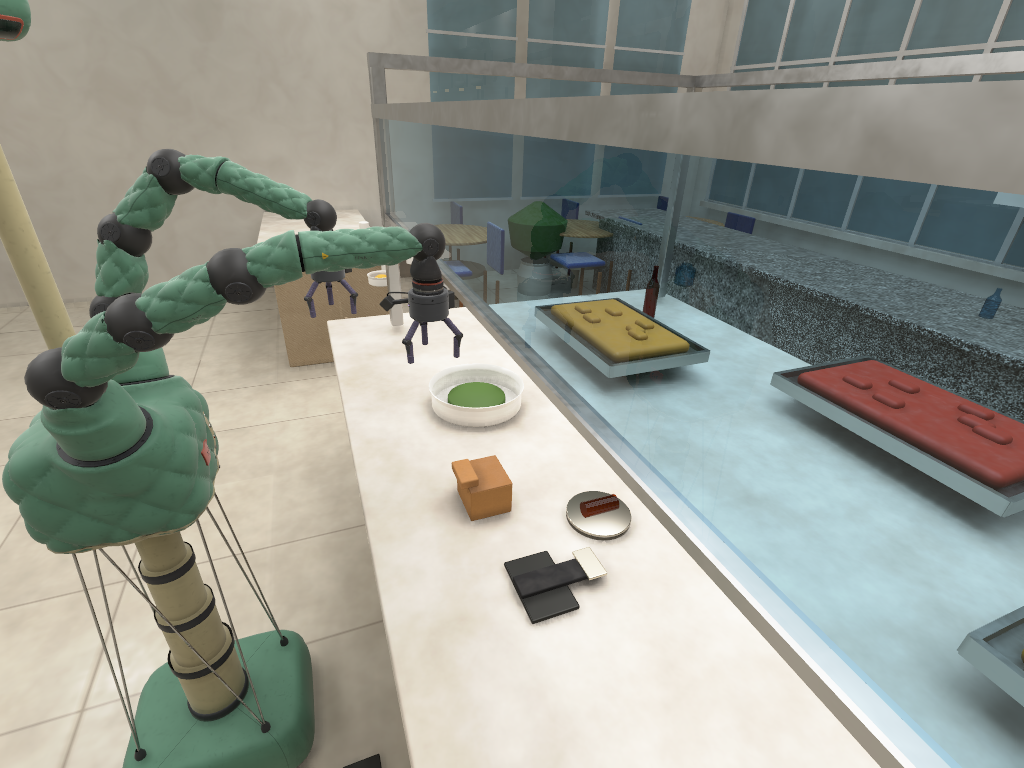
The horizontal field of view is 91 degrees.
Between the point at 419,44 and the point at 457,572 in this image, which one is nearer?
the point at 457,572

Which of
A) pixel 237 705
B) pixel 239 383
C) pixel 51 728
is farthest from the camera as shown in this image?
pixel 239 383

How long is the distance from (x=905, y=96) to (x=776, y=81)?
2.31 m

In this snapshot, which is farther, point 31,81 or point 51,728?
point 31,81

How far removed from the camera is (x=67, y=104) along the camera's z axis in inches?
184.86

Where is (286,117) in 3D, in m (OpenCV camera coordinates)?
(-2.387, -2.821, 5.351)

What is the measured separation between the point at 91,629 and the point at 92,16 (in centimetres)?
531.8

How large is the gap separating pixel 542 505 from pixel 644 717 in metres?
0.60

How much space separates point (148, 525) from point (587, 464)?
116.9 centimetres

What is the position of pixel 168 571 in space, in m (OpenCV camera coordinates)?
(-0.905, 0.494, 1.333)

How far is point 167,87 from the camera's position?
16.069ft

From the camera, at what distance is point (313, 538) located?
8.332 ft

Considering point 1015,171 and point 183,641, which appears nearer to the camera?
point 1015,171

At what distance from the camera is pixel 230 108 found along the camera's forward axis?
5.15 m

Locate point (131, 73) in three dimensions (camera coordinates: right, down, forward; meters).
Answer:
(-3.583, -2.923, 4.760)

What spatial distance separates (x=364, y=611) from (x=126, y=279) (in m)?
1.60

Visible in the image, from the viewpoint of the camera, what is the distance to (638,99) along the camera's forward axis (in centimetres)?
51.6

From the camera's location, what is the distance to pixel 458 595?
1173mm

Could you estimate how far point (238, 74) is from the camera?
198.79 inches

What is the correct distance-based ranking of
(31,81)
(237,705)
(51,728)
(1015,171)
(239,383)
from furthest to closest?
(31,81), (239,383), (51,728), (237,705), (1015,171)

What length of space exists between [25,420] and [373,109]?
3.29m

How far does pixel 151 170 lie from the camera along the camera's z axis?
3.761 feet

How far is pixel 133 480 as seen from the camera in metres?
1.06
